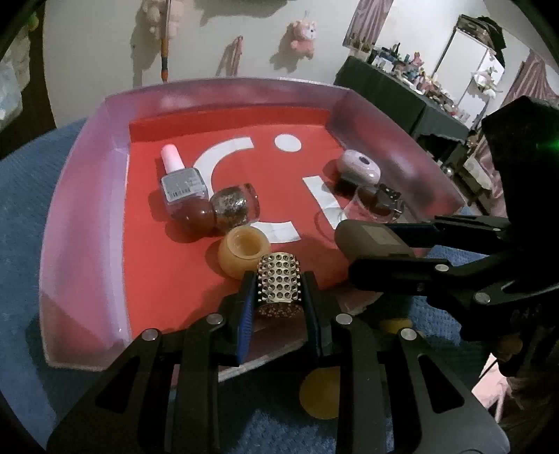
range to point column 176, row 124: 19 centimetres
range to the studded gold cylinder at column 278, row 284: 11 centimetres
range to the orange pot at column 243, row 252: 13 centimetres
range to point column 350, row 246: 12 centimetres
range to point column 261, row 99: 22 centimetres
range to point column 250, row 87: 20 centimetres
